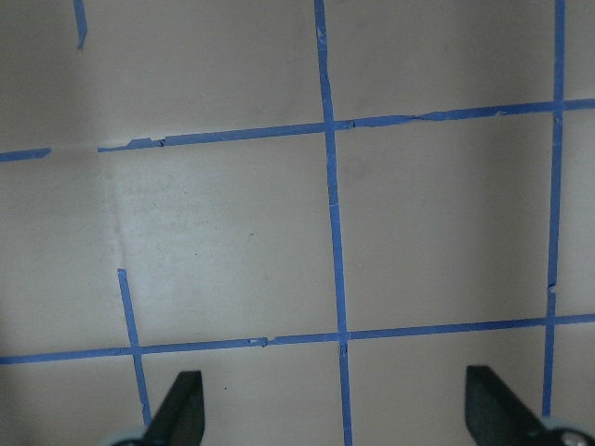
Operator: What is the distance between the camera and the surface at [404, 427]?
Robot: 52.9 centimetres.
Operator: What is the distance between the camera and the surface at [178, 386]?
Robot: 13.3 centimetres.
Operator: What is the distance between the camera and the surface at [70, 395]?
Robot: 53.0 centimetres.
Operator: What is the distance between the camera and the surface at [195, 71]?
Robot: 44.9 centimetres.
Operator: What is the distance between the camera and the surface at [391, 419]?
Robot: 52.7 centimetres.
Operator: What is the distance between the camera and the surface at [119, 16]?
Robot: 43.9 centimetres.
